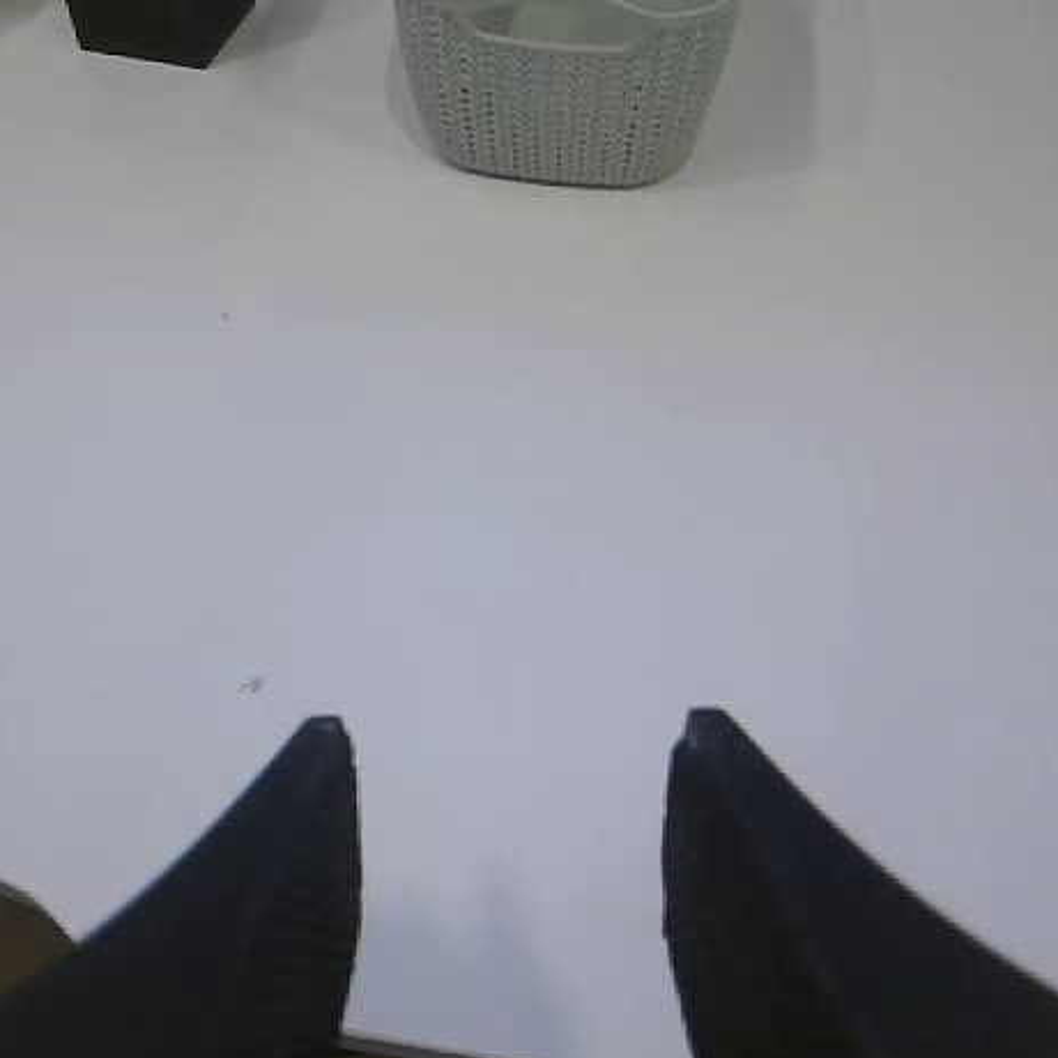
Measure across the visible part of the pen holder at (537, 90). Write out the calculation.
Physical size ≈ 13.3 cm
Opposite edges: (412, 94), (711, 94)
Apparent size = 711 − 412 = 299 px
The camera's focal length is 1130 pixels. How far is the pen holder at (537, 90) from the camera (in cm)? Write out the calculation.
Distance from the camera = focal length × physical size ÷ apparent size = 1130 × 13.3 ÷ 299 = 50.3 cm
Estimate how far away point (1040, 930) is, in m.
0.324
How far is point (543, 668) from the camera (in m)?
0.372
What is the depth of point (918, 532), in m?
0.408
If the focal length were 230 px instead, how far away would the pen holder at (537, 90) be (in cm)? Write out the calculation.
Distance from the camera = focal length × physical size ÷ apparent size = 230 × 13.3 ÷ 299 = 10.2 cm
